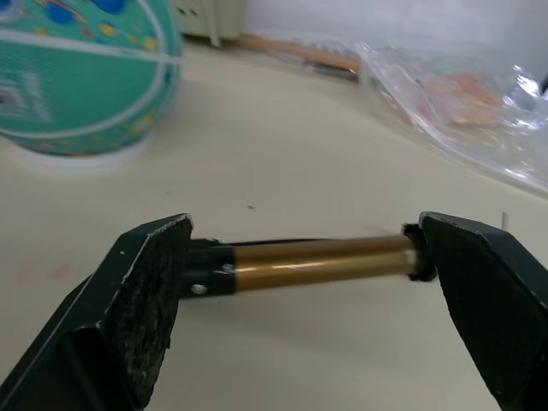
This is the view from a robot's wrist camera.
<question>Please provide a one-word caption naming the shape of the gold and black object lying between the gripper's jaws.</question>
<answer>Cylinder</answer>
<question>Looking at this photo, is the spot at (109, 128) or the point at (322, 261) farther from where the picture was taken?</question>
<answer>spot at (109, 128)</answer>
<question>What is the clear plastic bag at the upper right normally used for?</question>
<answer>It is normally used for holding or storing items.</answer>
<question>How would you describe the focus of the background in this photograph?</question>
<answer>Soft and somewhat blurry</answer>
